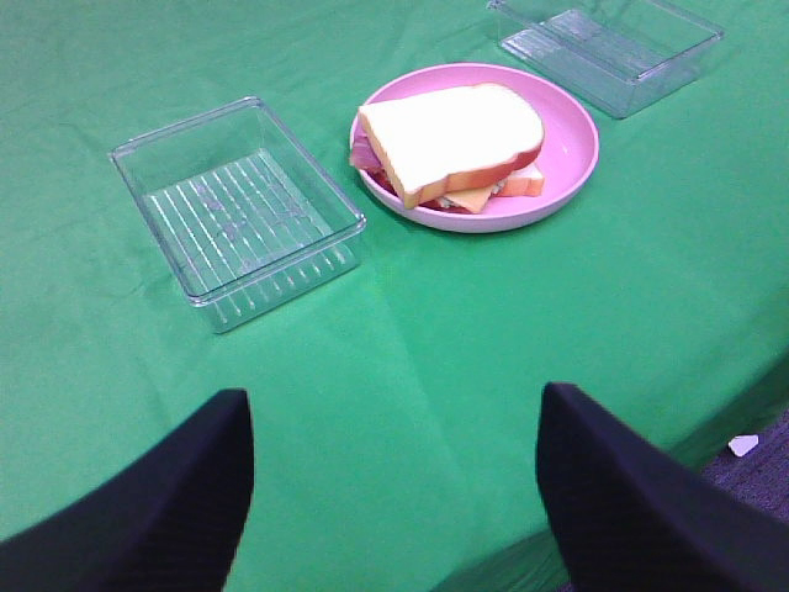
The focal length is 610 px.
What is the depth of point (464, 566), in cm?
33.3
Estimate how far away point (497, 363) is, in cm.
41.1
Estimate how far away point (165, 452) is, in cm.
9.1
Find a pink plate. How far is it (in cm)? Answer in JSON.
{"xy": [568, 157], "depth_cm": 53.3}
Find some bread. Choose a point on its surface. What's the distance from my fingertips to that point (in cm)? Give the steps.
Where the fingertips would meet: at (391, 428), depth ≈ 12.1 cm
Bread: at (456, 138), depth ≈ 48.8 cm
Ahead = object depth - fingertip depth = 48.8 - 12.1 = 36.7 cm
Right of the fingertips ≈ 5.2 cm
Down from the fingertips ≈ -13.6 cm
Straight-line distance = √(ahead² + right² + down²) = √(36.7² + 5.2² + (-13.6)²) = 39.5 cm
